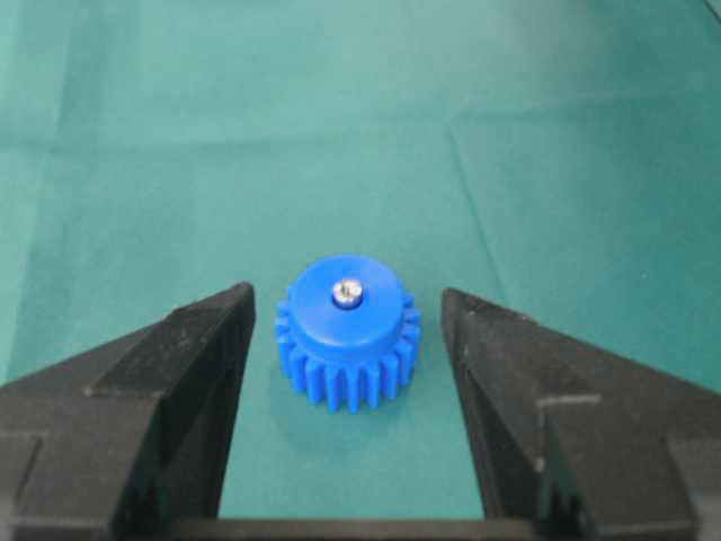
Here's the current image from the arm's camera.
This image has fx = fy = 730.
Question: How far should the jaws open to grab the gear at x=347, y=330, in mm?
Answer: Approx. 63 mm.

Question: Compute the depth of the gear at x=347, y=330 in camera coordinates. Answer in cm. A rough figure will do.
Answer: Approx. 30 cm.

